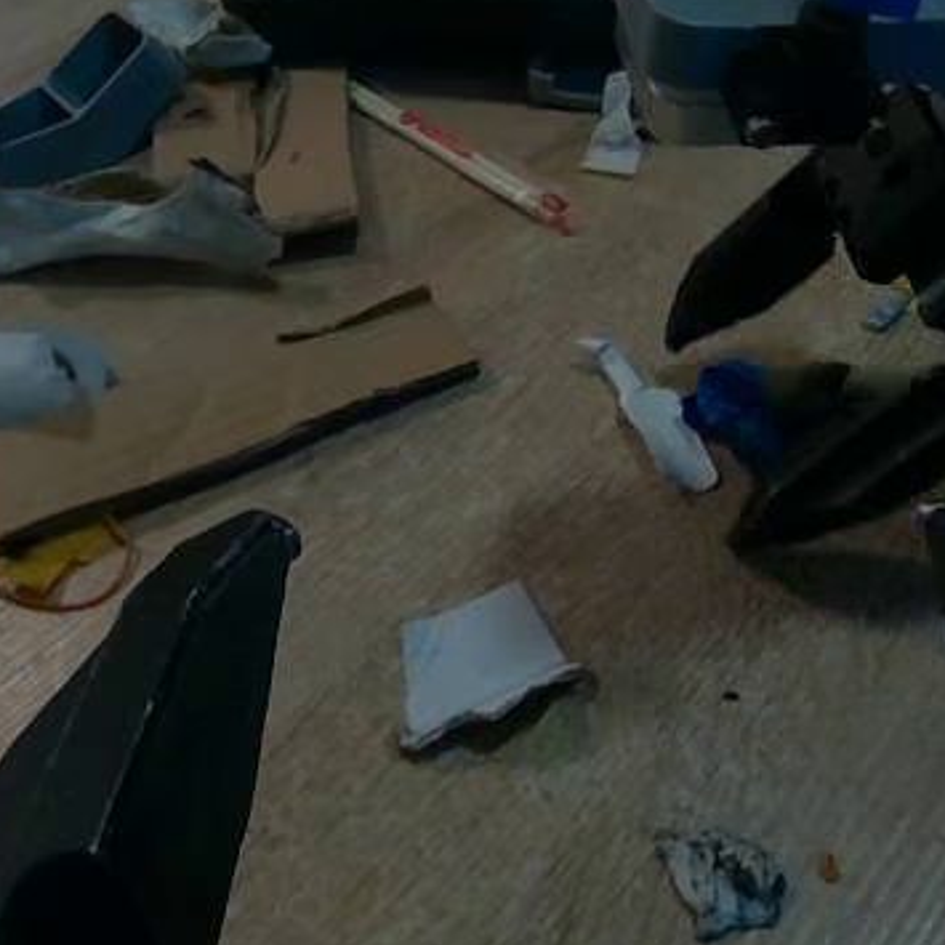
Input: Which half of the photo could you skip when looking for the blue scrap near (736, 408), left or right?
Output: left
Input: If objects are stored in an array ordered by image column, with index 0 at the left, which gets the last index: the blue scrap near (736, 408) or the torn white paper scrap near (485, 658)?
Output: the blue scrap
